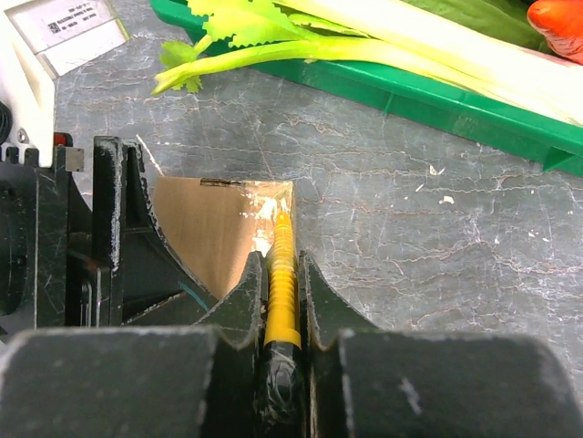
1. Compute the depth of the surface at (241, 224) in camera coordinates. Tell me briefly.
Its depth is about 8.8 inches.
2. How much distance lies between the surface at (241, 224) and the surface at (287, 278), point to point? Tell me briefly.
About 4.3 inches, straight-line.
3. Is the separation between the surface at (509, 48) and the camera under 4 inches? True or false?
false
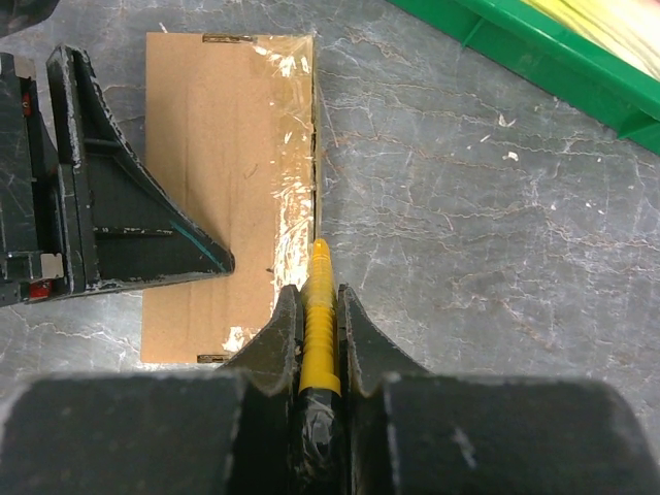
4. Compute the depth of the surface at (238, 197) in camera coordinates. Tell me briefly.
Its depth is about 8.7 inches.
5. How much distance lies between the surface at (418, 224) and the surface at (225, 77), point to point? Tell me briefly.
About 5.9 inches, straight-line.
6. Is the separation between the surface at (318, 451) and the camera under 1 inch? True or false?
false
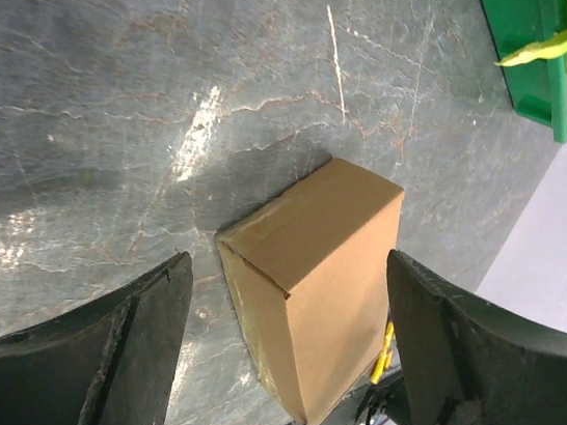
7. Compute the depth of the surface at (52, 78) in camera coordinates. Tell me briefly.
Its depth is about 5.0 inches.
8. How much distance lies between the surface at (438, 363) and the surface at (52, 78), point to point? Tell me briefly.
About 5.4 inches, straight-line.
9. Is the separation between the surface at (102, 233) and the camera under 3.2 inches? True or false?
false
